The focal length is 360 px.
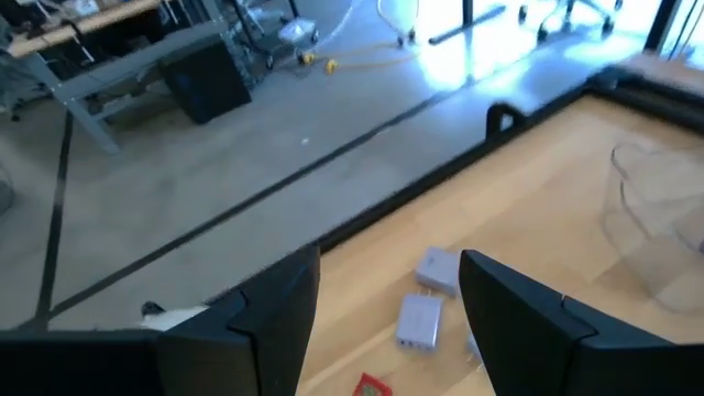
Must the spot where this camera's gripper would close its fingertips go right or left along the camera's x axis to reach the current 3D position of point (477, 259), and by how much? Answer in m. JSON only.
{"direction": "right", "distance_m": 0.023}

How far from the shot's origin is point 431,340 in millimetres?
381

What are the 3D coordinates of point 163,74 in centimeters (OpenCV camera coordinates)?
(-133.1, -88.3, 245.0)

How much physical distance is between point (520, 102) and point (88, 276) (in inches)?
100.92

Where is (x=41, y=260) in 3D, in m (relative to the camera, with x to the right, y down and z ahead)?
(-1.815, 0.339, 2.037)

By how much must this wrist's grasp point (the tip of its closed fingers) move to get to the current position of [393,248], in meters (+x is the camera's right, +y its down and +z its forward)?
(0.044, 0.047, 0.398)

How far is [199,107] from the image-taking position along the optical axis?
2.65m

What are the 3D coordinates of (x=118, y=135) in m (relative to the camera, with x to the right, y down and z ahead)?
(-1.945, -0.539, 2.896)

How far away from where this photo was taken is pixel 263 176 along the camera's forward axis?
211.4 centimetres

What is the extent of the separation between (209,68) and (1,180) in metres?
1.85

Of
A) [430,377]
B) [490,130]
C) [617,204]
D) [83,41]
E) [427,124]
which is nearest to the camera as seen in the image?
[430,377]

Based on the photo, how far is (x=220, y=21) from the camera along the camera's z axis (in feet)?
8.54

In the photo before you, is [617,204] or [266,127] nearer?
[617,204]

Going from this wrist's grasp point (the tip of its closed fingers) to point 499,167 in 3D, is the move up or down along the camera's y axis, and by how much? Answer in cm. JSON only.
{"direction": "up", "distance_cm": 7.3}

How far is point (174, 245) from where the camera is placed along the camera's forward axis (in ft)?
6.18

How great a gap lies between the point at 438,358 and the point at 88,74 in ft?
9.65

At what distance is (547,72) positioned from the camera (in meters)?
2.21

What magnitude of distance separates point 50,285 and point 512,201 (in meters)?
2.34

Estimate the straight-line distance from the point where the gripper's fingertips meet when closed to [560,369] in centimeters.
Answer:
5.6

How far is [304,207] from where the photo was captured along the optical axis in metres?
1.86

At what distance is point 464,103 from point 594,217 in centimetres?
184.6

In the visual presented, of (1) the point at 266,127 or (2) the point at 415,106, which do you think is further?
(1) the point at 266,127

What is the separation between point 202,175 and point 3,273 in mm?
1220

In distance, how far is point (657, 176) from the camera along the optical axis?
0.49m

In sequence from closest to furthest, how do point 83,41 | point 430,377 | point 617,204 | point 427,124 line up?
point 430,377 < point 617,204 < point 427,124 < point 83,41

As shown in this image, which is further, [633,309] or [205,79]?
[205,79]

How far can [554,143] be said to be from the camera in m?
0.58
